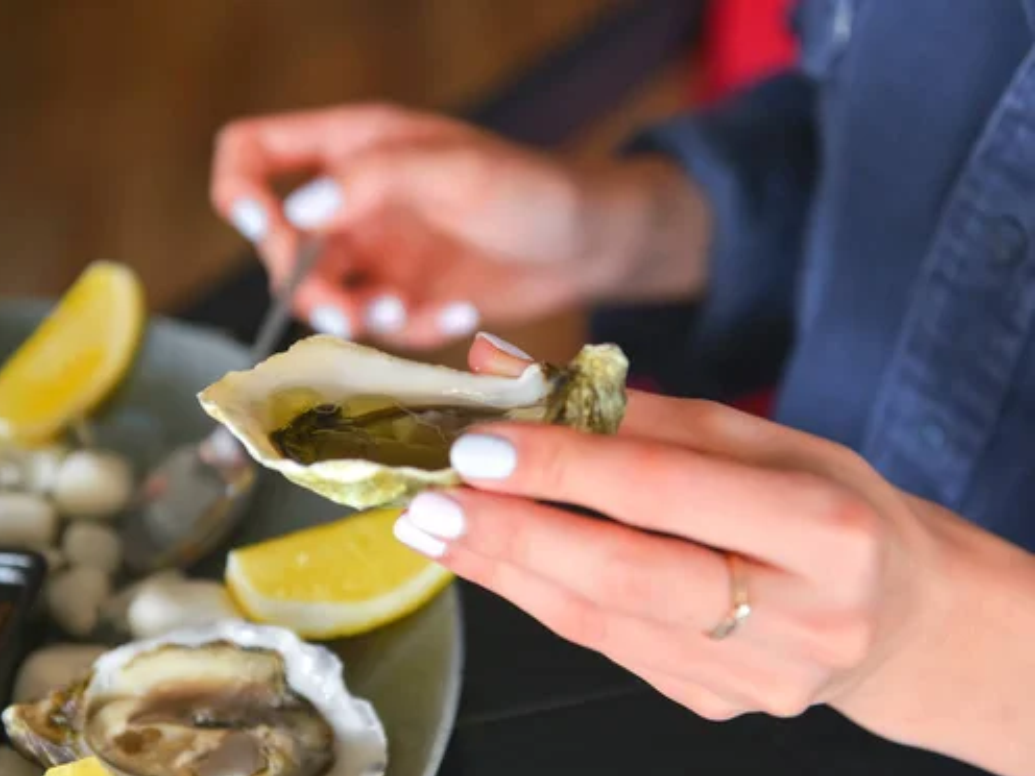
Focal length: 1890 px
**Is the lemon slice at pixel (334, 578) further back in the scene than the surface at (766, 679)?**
yes

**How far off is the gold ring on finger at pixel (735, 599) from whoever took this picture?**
approximately 0.400 metres

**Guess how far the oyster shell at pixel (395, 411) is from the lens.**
approximately 0.436 metres

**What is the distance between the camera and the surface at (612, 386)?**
approximately 0.413 metres

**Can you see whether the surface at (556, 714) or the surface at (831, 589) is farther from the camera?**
the surface at (556, 714)

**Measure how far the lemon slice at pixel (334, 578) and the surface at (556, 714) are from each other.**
approximately 0.068 metres

